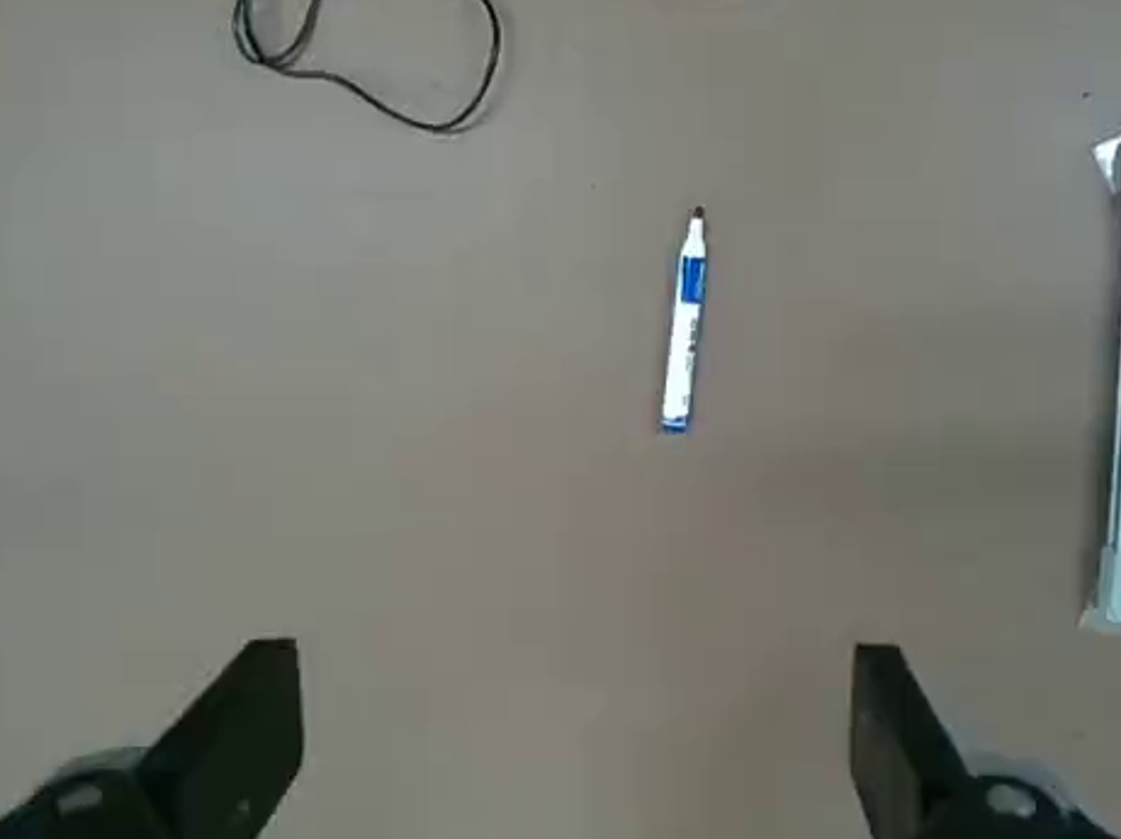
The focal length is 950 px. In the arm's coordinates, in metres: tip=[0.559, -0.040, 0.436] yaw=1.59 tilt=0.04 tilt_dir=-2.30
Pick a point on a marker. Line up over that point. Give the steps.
Marker: at (694, 258)
Going straight down, the gripper lands at: (652, 364)
Error right in the image: about 0.026 m
Error up in the image: about 0.066 m
Image right, in the arm's axes = (cos(yaw), sin(yaw)) = (cos(1.59), sin(1.59)) = (-0.019, 1.000)
Image up, in the arm's axes = (-sin(yaw), cos(yaw)) = (-1.000, -0.019)
Move = error right * image right + error up * image up = 0.026 * (-0.019, 1.000) + 0.066 * (-1.000, -0.019) = (-0.066, 0.025) m
New position = tip + move = (0.559, -0.040) + (-0.066, 0.025) = (0.493, -0.015) m
Distance to move = sqrt((-0.066)^2 + 0.025^2) = 0.071 m
Lined up before moving (within 0.02 m)? 0.071 >= 0.02, so no
